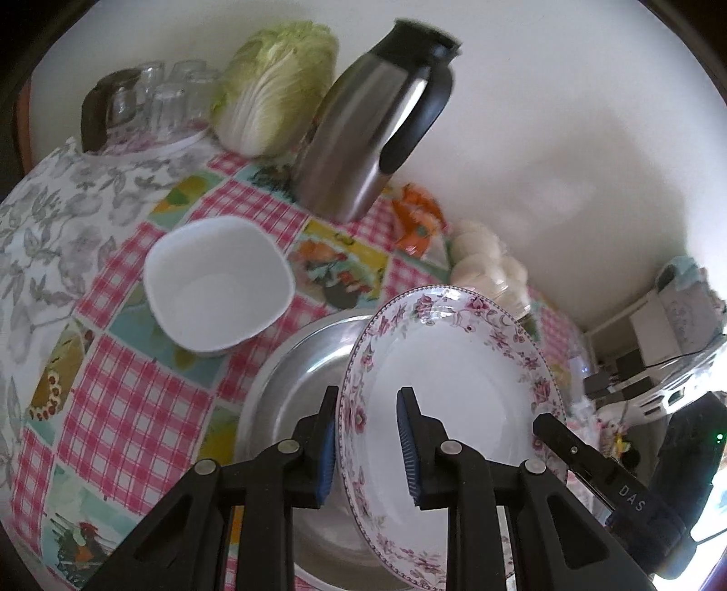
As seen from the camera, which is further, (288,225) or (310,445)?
(288,225)

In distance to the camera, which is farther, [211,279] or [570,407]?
[570,407]

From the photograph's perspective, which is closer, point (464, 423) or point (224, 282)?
point (464, 423)

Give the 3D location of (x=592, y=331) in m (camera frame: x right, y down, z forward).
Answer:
(0.695, 0.034, 0.658)

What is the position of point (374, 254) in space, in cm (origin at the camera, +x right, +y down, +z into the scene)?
(0.9, -8.5, 35.6)

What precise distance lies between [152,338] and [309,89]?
1.033 ft

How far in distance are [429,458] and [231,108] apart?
390 mm

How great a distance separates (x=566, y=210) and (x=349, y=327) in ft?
1.734

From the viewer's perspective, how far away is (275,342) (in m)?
0.246

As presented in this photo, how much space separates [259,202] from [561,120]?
509 mm

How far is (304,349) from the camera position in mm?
199

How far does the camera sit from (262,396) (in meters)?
0.163

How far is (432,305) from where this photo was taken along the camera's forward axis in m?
0.172

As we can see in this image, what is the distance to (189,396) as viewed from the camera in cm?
18.7

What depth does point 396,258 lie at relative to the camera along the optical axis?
37.2 centimetres

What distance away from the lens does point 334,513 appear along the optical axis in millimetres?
175

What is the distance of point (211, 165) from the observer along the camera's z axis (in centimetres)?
29.5

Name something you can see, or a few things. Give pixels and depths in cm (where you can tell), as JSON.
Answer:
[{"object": "checked tablecloth", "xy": [122, 395]}, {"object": "steel basin", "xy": [290, 387], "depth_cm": 19.9}]
